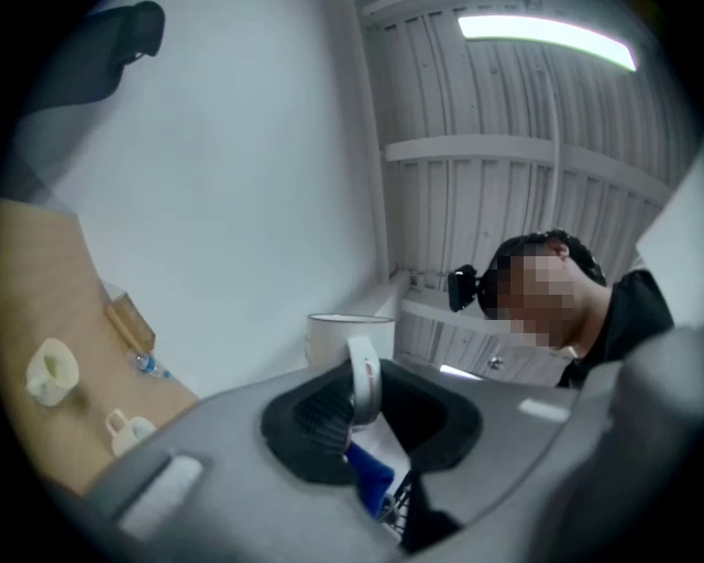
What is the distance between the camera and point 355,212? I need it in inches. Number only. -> 50.9
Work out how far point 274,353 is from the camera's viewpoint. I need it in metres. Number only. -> 0.947
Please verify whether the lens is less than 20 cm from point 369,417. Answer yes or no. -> Yes
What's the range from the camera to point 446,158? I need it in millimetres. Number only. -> 1206
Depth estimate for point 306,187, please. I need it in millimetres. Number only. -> 896
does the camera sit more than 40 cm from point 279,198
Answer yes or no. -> Yes
